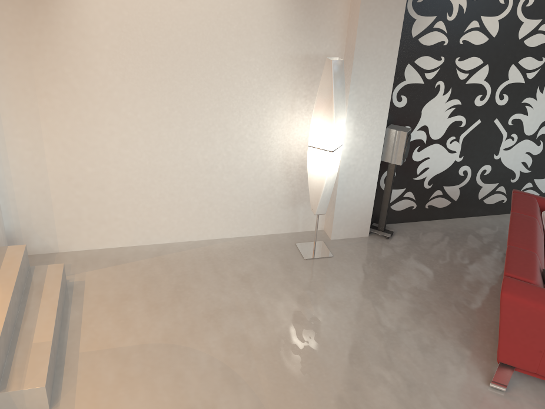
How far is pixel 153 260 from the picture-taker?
4.60m

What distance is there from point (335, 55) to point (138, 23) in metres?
1.64

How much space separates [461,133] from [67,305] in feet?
12.9

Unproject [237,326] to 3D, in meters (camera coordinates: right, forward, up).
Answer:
(-0.26, 3.89, -0.91)

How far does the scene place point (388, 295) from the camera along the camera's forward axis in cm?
435

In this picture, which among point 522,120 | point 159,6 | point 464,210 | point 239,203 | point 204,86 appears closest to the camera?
point 159,6

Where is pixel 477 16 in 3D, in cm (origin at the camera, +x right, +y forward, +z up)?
(183, 465, 168)

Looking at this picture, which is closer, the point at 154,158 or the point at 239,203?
the point at 154,158

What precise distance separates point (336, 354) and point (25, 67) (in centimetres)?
311

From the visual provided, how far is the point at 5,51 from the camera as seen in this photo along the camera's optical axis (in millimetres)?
3796

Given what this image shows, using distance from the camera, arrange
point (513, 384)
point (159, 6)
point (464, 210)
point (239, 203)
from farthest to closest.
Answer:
point (464, 210), point (239, 203), point (159, 6), point (513, 384)

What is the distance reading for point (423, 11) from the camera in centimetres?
450

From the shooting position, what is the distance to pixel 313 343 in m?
3.78

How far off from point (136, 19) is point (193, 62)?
1.77 feet

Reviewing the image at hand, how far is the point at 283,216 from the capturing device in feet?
16.7

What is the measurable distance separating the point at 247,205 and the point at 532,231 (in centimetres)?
241

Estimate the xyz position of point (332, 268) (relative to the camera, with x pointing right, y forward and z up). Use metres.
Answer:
(0.54, 4.67, -0.57)

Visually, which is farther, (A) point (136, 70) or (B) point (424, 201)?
(B) point (424, 201)

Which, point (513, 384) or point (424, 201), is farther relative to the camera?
point (424, 201)

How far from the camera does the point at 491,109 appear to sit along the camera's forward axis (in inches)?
202

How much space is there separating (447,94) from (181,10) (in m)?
2.58

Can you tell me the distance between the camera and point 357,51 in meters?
4.29

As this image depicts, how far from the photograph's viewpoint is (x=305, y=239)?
508 centimetres
